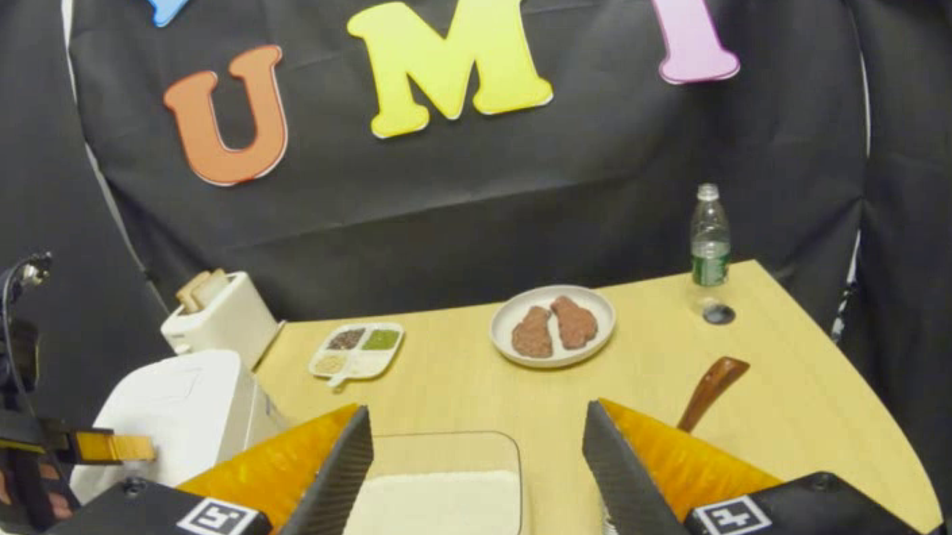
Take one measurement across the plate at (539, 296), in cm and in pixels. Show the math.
Real span ≈ 20.3 cm
Edges: (490, 326), (615, 326)
Apparent span = 615 - 490 = 125 px
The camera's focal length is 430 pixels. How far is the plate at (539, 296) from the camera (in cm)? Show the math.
Distance = focal length * real span / apparent span = 430 * 20.3 / 125 = 69.8 cm
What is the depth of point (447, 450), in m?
0.45
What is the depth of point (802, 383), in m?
0.41
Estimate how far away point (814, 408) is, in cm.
36.1
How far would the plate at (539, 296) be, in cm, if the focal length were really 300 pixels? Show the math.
Distance = focal length * real span / apparent span = 300 * 20.3 / 125 = 48.7 cm
